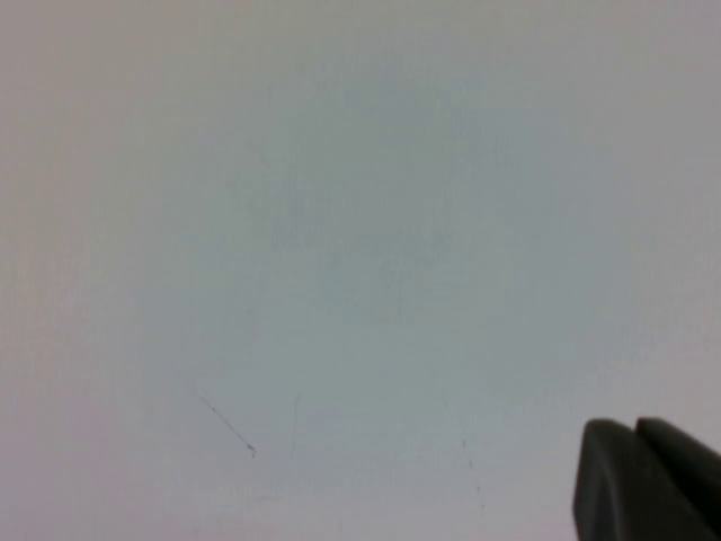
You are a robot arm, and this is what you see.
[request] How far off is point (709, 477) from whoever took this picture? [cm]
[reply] 9.1 cm
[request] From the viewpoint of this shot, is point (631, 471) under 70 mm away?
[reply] nope
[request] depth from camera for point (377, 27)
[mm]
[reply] 374 mm
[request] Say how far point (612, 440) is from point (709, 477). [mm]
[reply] 15 mm
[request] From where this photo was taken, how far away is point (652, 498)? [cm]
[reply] 8.6 cm
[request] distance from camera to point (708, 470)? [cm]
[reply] 9.3 cm
